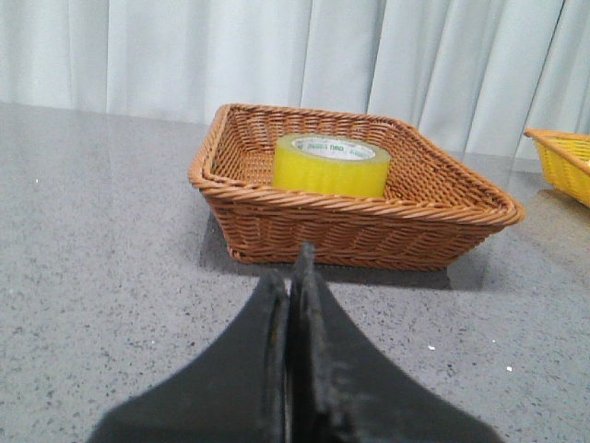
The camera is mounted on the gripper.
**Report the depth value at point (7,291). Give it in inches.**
10.8 in.

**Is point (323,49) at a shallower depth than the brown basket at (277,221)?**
No.

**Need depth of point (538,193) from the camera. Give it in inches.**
24.1 in.

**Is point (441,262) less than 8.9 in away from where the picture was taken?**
No.

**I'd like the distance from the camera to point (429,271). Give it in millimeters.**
360 mm.

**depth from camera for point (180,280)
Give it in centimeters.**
30.6 cm.

